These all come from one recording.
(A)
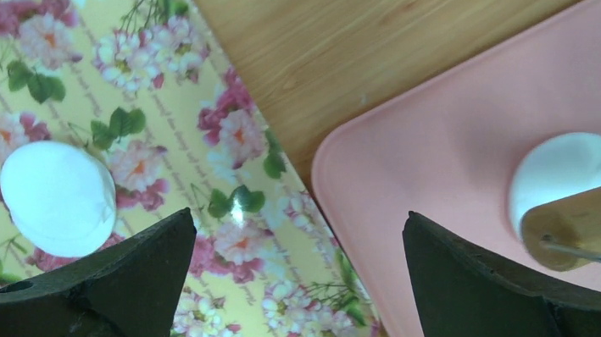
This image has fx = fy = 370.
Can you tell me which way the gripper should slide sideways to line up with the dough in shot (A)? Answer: Left.
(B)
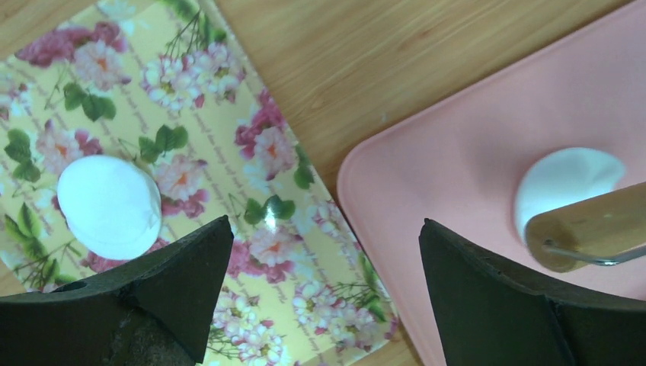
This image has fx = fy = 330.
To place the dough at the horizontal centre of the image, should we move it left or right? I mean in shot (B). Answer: Right.
